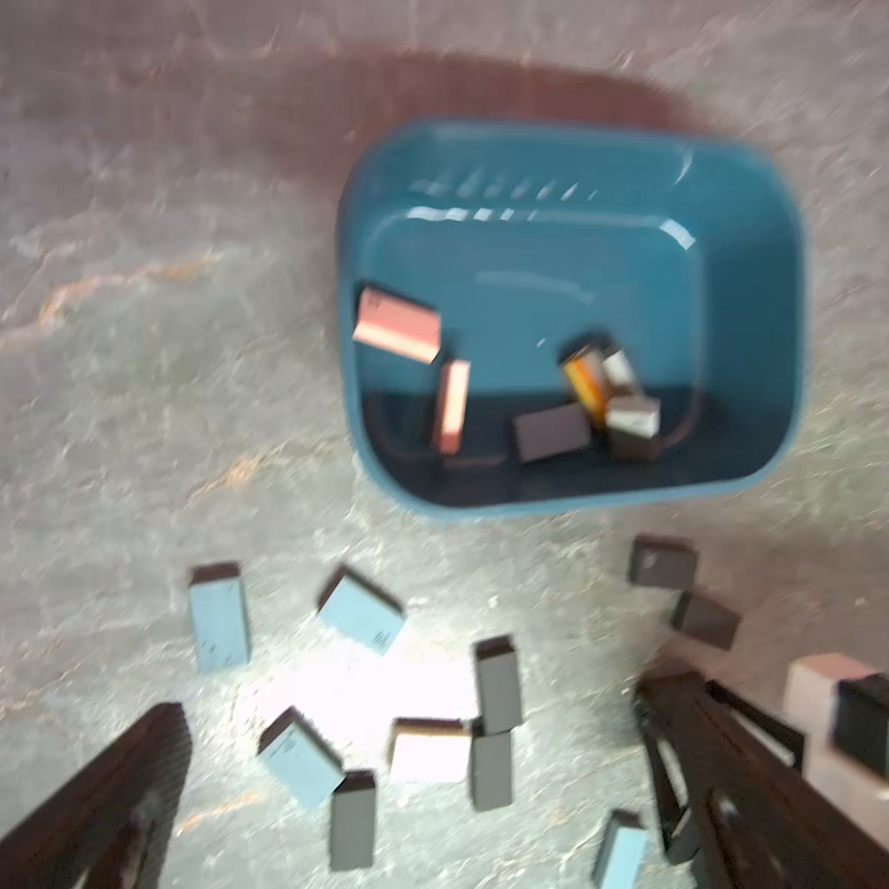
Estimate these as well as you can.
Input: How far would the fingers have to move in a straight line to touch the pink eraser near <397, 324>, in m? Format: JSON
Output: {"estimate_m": 0.199}
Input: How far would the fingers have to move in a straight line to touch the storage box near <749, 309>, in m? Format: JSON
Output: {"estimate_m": 0.298}
